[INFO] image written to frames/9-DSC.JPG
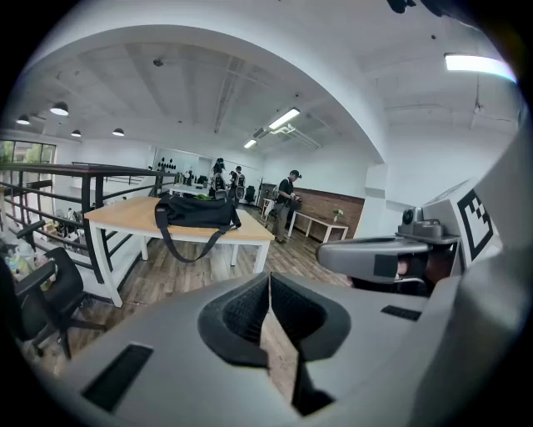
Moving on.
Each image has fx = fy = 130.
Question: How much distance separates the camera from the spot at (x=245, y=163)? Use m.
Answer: 5.93

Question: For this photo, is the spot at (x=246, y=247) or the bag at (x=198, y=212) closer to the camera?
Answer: bag at (x=198, y=212)

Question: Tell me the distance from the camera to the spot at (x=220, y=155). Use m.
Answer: 5.59

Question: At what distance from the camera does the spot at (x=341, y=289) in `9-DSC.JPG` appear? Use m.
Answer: 0.06

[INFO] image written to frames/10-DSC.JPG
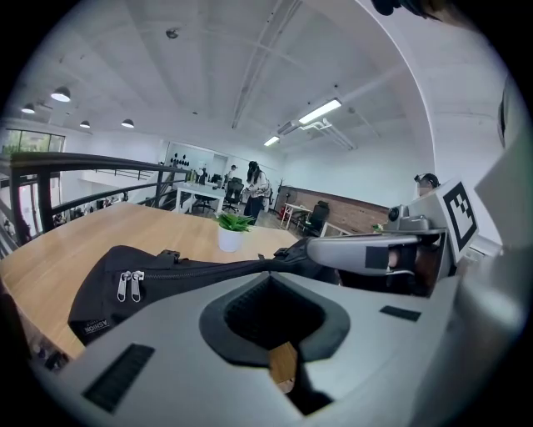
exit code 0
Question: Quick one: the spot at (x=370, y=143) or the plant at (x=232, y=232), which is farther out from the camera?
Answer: spot at (x=370, y=143)

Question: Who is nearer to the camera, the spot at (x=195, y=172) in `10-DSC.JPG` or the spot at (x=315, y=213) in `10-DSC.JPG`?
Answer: spot at (x=195, y=172) in `10-DSC.JPG`

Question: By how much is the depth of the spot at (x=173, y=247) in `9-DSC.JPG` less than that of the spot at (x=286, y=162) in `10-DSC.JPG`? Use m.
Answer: 4.98

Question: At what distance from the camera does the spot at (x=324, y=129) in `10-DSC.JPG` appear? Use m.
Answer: 2.49

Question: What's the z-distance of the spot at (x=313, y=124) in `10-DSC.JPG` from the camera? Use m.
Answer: 2.43

